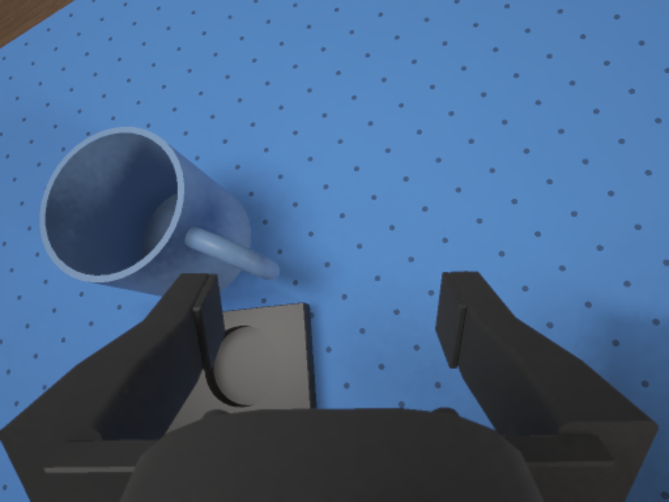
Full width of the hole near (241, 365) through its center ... 0.042 m
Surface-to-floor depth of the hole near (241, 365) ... 0.010 m
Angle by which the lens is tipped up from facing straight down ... 17°
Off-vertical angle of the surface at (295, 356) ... 90°
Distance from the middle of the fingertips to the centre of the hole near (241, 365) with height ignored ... 0.072 m
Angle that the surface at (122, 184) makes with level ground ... 90°
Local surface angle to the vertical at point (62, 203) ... 0°
